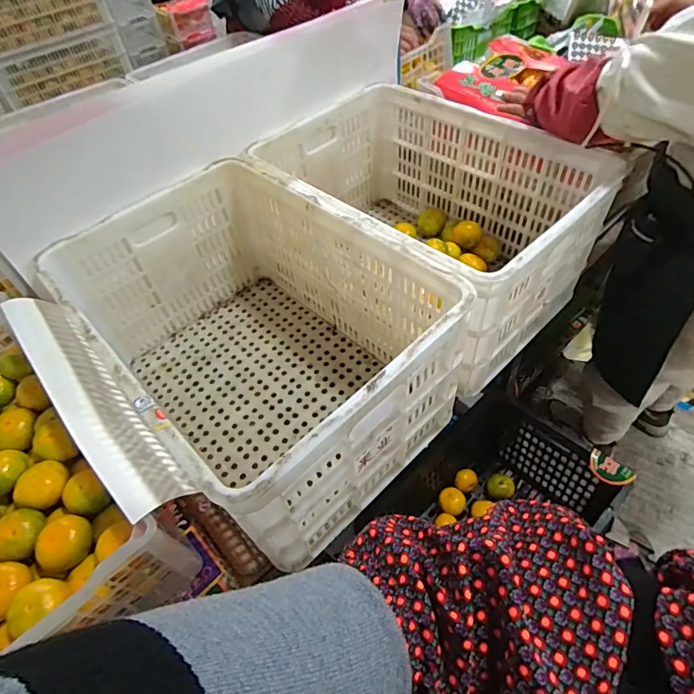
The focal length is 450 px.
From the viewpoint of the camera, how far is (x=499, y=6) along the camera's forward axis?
1519 mm

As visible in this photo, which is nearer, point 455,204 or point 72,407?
point 72,407

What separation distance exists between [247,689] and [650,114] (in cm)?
84.2

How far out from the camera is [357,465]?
65.8 centimetres

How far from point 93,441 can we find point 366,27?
933 mm

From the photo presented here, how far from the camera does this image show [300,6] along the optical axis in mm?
1282

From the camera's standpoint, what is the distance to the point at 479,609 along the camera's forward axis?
0.861 ft

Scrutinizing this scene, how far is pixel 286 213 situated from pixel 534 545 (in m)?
0.733

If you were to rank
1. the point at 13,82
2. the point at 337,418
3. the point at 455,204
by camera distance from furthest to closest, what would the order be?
the point at 13,82 → the point at 455,204 → the point at 337,418

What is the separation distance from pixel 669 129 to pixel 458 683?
0.784 meters

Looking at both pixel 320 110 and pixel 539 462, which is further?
pixel 539 462

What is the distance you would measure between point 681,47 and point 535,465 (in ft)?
3.031

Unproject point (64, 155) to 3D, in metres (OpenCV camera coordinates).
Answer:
(-0.468, -0.317, 0.751)

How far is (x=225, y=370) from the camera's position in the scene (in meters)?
0.956

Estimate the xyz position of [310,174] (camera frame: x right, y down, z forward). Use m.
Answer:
(-0.088, -0.414, 1.089)

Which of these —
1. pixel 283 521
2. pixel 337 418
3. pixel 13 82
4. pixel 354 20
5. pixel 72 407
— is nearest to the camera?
pixel 337 418

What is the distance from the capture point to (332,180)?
1.155m

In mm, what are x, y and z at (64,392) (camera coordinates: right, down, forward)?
(-411, 66, 661)

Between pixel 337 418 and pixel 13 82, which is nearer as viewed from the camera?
pixel 337 418

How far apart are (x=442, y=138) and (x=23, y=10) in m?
2.223

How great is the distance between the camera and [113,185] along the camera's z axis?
85.3 cm

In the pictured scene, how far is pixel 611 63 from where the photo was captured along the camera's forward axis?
0.676 m

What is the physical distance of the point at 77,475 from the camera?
653 millimetres
